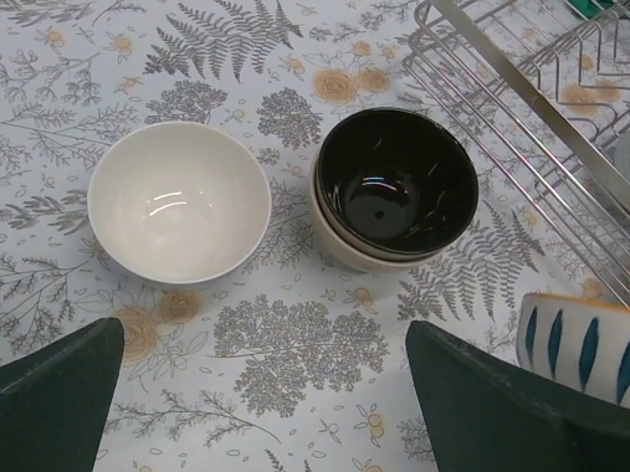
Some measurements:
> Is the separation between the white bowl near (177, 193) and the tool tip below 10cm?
no
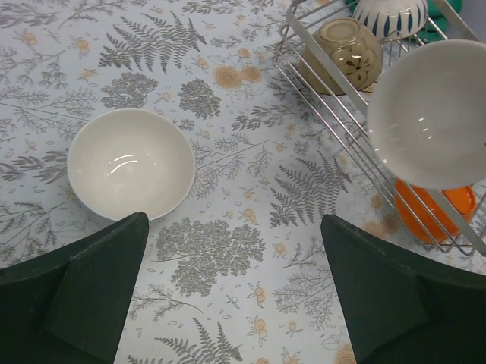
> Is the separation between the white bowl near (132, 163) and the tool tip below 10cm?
no
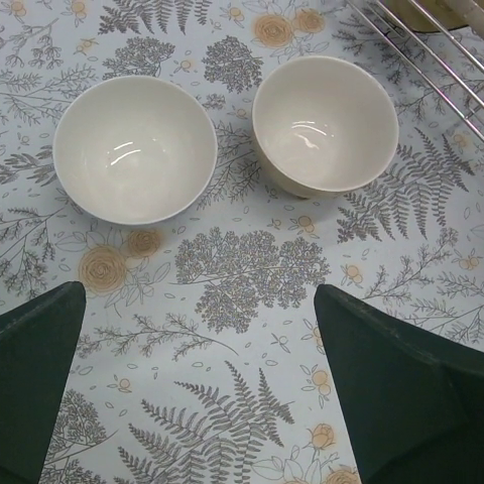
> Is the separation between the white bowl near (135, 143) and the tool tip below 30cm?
yes
